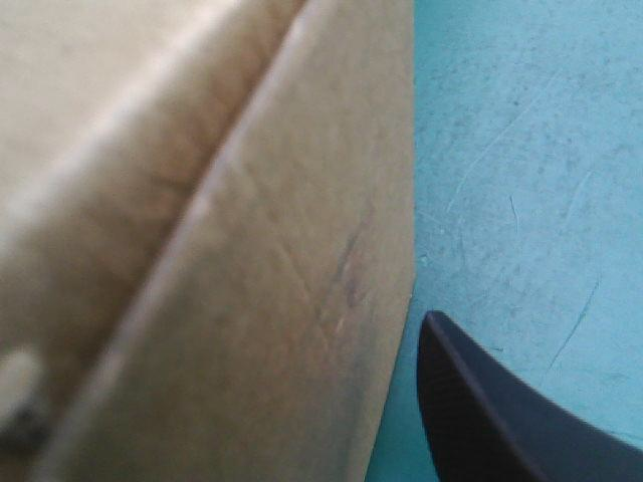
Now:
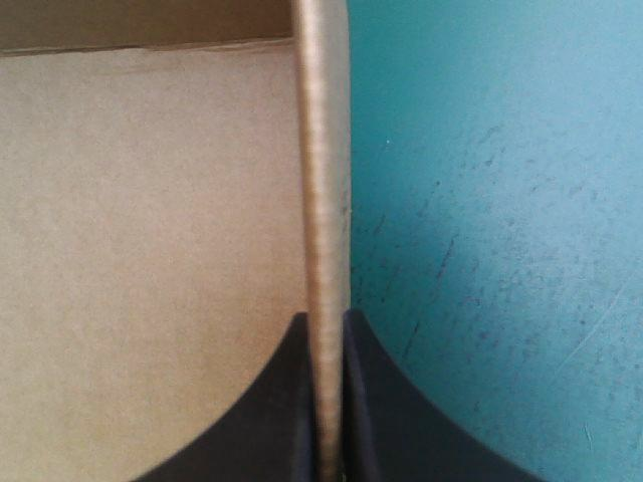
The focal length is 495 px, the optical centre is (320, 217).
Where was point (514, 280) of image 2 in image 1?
[449, 68]
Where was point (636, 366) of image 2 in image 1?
[569, 139]
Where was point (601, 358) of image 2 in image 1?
[532, 135]
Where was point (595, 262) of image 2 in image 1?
[533, 48]
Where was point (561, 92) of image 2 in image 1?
out of view
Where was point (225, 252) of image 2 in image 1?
out of view
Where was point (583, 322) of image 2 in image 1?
[516, 103]
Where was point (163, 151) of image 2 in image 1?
out of view
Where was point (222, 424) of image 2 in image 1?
on the gripper
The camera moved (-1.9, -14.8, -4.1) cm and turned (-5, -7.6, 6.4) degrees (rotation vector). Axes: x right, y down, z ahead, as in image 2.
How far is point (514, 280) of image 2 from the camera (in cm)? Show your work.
Match in image 1: (449, 68)
Lens distortion: small
With the camera's turn undone = (449, 68) rotated by (5, 7.6, -6.4) degrees = (506, -7)
Parallax in y = -7 - 280 = -287 px
Pixels from centre = -7 - 217 = -224 px
Depth = (focal length * move down - pixels from centre * move ahead) / parallax = (495 * (-14.8) - (-224) * (-4.1)) / (-287) = (-7326 - 918.4) / (-287) = -8244.4 / (-287) = 28.7 cm
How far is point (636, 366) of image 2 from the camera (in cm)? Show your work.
Match in image 1: (569, 139)
Lens distortion: small
With the camera's turn undone = (569, 139) rotated by (5, 7.6, -6.4) degrees = (650, 51)
Parallax in y = 51 - 366 = -315 px
Pixels from centre = 51 - 217 = -166 px
Depth = (focal length * move down - pixels from centre * move ahead) / parallax = (495 * (-14.8) - (-166) * (-4.1)) / (-315) = (-7326 - 680.6) / (-315) = -8006.6 / (-315) = 25.4 cm
